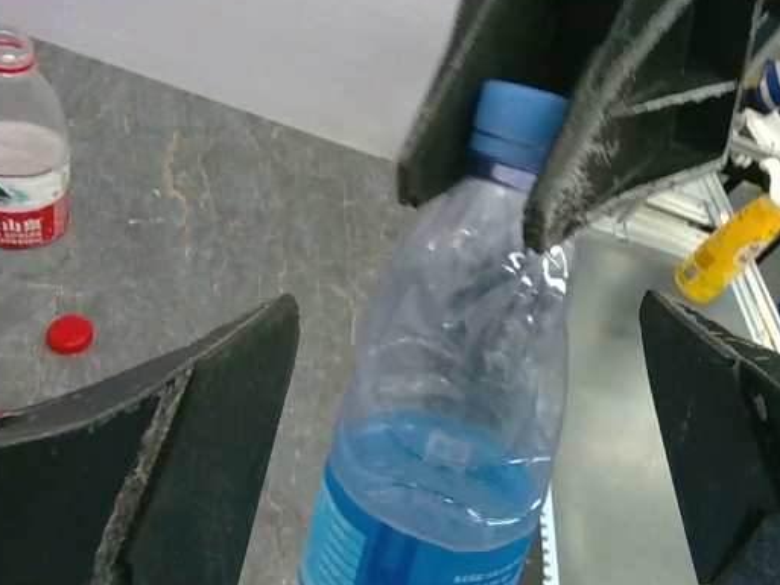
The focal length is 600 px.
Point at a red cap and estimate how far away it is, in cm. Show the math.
Position in the image: (70, 335)
Endpoints: (69, 315), (69, 354)
Apparent size = 354 − 315 = 39 px
True size ≈ 3.3 cm
Distance from the camera = focal length × true size ÷ apparent size = 600 × 3.3 ÷ 39 = 50.8 cm
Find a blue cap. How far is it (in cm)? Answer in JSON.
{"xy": [517, 120], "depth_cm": 14.2}
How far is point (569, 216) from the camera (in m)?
0.13
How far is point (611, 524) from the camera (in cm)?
58.3
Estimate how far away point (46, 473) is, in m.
0.06
